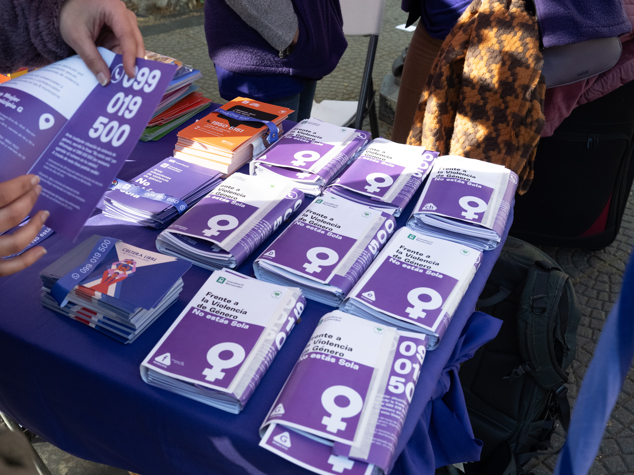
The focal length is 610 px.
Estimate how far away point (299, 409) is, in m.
0.570
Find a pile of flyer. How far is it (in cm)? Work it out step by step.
Pixel: (346, 400)
Edge pixels: (308, 468), (387, 326)
Size in pixels = sqrt((387 - 308)^2 + (468 - 326)^2) = 162 px
True size: about 15.2 cm
Depth = focal length * true size / size in pixels = 610 * 15.2 / 162 = 57.2 cm
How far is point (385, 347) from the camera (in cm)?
62.7
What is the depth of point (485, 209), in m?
0.811
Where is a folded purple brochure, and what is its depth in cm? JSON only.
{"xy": [54, 131], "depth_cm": 63.0}
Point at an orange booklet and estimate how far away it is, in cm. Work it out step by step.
Pixel: (231, 127)
Edge pixels: (178, 142), (291, 110)
Size in pixels = sqrt((291 - 178)^2 + (142 - 110)^2) = 117 px
True size: about 18.9 cm
Depth = focal length * true size / size in pixels = 610 * 18.9 / 117 = 98.5 cm
